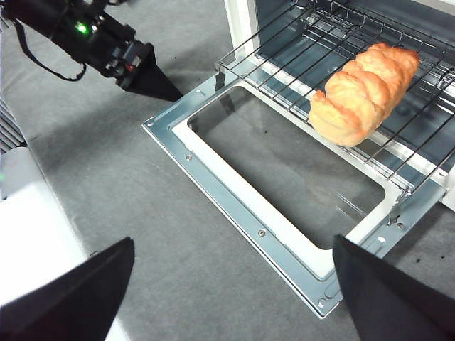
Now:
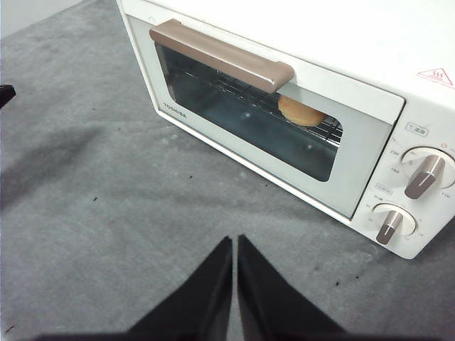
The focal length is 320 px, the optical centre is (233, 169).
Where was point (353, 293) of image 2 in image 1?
[435, 273]
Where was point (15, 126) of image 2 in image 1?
hidden
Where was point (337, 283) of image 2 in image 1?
[418, 260]
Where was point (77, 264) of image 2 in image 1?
[154, 203]
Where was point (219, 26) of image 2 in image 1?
out of view
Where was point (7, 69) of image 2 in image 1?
hidden
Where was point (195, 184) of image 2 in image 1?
[270, 139]
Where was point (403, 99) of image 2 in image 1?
out of view
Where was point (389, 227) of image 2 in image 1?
out of view
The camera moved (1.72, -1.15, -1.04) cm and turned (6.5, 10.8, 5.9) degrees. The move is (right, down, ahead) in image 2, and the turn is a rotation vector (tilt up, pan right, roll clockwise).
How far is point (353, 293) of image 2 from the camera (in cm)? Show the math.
Match in image 1: (435, 273)
Lens distortion: small
Corrected for the turn = (435, 273) rotated by (-6.5, -10.8, -5.9) degrees = (375, 285)
Shift in x = 375 - 353 = 22 px
Pixels from centre = 375 - 233 = 142 px
Depth = (focal length * move right - pixels from centre * move ahead) / shift = (320 * 1.72 - 142 * (-1.04)) / 22 = (550.4 - (-147.68)) / 22 = 698.08 / 22 = 31.7 cm
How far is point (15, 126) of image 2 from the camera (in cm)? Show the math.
Match in image 1: hidden, so can't triangulate
Depth ≈ 49.2 cm
